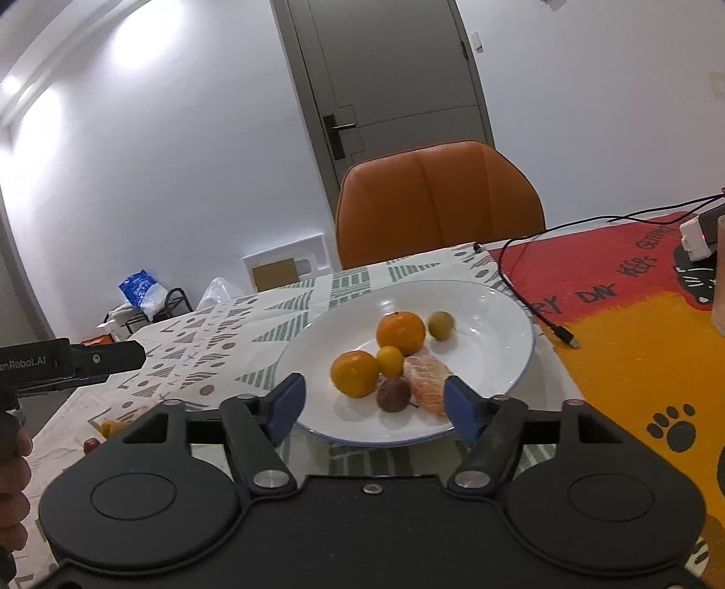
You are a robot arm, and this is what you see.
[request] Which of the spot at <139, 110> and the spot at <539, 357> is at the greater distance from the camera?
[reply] spot at <139, 110>
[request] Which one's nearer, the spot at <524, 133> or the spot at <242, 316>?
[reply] spot at <242, 316>
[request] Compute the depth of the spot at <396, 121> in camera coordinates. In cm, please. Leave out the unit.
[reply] 151.3
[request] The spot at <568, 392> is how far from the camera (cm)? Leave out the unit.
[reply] 19.4
